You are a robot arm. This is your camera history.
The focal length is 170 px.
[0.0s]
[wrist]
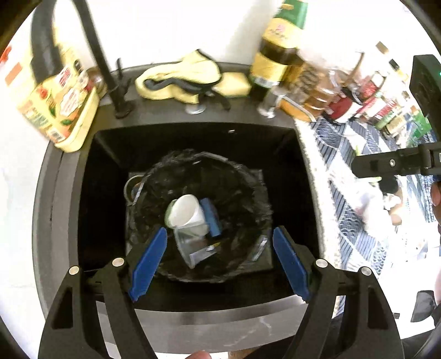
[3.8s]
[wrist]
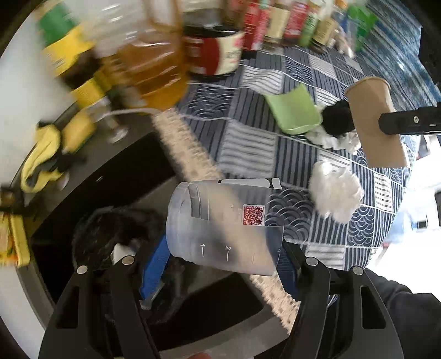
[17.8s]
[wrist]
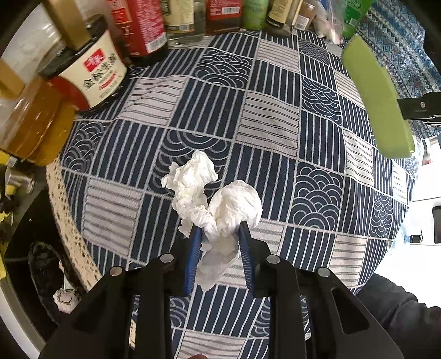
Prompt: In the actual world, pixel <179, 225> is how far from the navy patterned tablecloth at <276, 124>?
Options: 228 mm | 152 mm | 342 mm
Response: 152 mm

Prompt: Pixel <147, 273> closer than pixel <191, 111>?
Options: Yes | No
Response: Yes

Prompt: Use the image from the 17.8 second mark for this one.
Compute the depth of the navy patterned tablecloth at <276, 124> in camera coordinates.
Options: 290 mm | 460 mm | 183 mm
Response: 183 mm

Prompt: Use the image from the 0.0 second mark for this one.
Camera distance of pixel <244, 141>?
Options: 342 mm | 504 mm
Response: 342 mm

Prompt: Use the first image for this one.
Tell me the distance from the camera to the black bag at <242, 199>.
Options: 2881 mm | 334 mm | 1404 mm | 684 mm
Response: 334 mm

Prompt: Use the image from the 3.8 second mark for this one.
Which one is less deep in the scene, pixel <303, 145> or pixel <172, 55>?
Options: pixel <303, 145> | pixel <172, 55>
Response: pixel <172, 55>

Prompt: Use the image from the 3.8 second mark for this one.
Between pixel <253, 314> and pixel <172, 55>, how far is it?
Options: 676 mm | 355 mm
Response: 355 mm

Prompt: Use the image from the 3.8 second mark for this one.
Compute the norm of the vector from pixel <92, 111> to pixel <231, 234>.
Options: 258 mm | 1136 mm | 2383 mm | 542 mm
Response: 258 mm

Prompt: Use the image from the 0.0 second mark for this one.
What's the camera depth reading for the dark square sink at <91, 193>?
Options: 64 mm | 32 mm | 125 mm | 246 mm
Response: 246 mm

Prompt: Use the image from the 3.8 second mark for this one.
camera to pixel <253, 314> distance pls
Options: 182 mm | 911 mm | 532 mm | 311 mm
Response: 182 mm

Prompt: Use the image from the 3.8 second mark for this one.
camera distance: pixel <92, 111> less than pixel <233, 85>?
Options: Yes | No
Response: Yes

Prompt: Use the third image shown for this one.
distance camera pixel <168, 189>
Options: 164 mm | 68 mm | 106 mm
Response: 164 mm

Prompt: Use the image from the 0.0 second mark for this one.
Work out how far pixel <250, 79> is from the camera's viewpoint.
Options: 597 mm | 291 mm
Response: 291 mm

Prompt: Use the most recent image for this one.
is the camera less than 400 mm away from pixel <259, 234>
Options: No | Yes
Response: Yes

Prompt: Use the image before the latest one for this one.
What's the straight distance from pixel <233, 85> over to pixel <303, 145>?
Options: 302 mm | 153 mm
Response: 153 mm

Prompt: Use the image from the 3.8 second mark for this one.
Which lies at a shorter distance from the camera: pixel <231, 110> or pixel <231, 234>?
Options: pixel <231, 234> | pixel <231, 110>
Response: pixel <231, 234>

